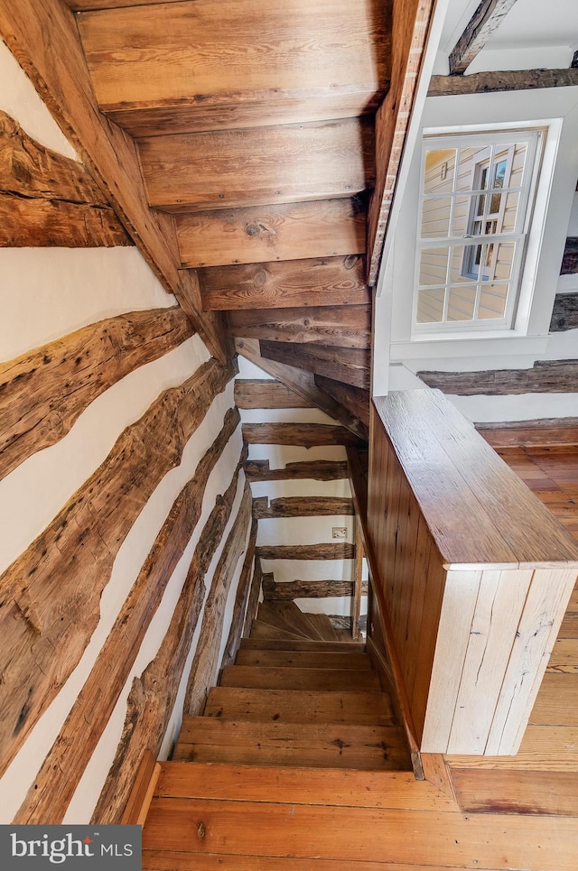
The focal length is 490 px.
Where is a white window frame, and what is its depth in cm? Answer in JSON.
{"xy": [481, 239], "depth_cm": 258.6}
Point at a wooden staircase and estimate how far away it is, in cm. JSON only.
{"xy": [275, 748], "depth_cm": 169.3}
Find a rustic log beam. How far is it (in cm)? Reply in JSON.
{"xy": [119, 636], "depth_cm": 140.8}
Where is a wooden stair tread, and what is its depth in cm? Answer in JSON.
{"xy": [293, 744], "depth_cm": 170.8}
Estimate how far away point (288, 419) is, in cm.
344.0
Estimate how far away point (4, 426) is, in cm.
99.2
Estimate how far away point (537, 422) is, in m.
2.98
